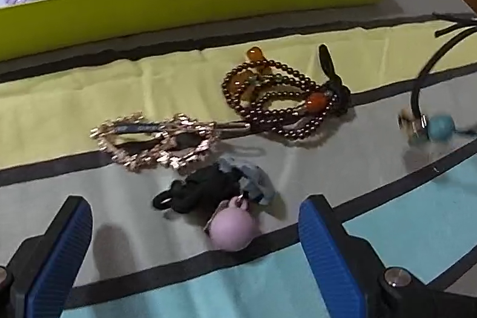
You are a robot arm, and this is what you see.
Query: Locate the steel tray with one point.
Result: I can't tell, because I don't see any steel tray.
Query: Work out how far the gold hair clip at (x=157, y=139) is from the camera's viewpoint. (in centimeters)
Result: That's 15.1 centimeters.
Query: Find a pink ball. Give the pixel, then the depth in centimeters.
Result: (x=230, y=227), 11.8 centimeters
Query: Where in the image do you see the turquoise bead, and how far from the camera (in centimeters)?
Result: (x=442, y=128), 13.9 centimeters
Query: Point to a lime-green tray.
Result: (x=163, y=15)
